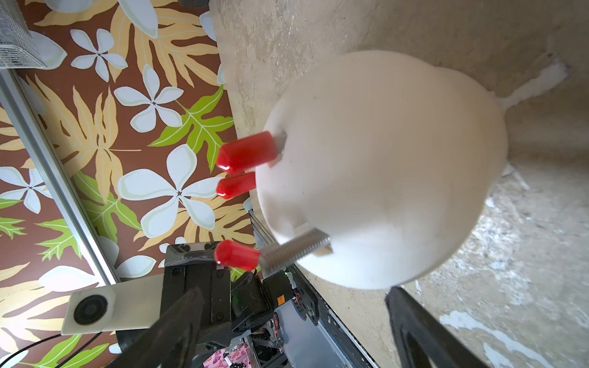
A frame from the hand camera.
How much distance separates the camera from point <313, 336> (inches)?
19 inches
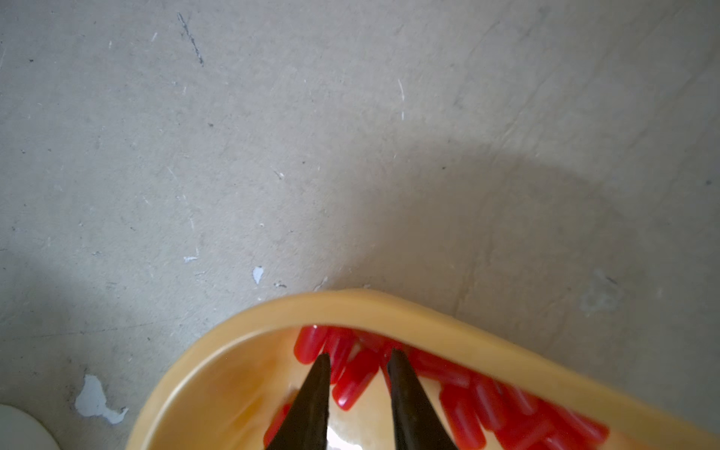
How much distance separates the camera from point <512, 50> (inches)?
4 inches
